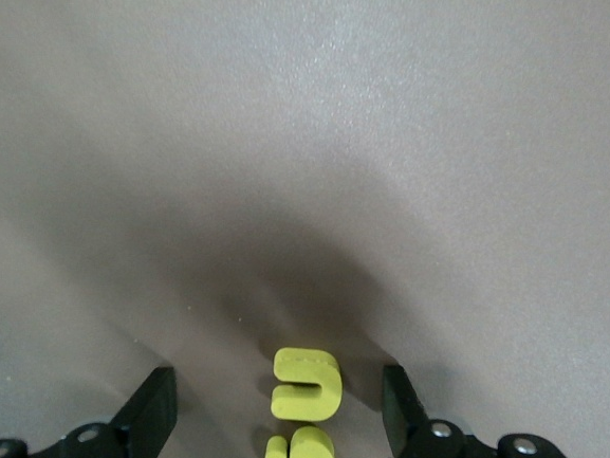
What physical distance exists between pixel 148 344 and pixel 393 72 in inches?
4.92

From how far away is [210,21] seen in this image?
0.127 m

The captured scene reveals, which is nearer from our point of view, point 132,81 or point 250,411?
point 132,81

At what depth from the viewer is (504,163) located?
135 millimetres

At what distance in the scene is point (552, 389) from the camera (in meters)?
0.150

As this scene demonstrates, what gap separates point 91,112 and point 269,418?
0.123 meters

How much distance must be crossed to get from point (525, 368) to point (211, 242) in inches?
4.78

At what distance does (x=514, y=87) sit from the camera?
13.1 centimetres

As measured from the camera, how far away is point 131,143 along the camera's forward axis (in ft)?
0.438

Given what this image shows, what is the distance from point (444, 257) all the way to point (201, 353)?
0.092m

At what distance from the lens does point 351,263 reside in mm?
141

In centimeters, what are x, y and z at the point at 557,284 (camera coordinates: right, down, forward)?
(8.9, 1.9, 14.3)

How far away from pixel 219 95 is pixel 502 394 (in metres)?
0.145

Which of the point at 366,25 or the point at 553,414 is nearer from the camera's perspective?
the point at 366,25

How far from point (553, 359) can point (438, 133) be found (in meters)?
0.092

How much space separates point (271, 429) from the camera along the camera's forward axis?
0.499ft

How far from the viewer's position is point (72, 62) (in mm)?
129

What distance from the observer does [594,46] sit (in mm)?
129

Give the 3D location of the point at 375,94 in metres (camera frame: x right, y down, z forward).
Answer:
(0.023, -0.043, 0.131)

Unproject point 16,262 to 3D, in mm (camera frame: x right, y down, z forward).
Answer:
(-100, 12, 140)
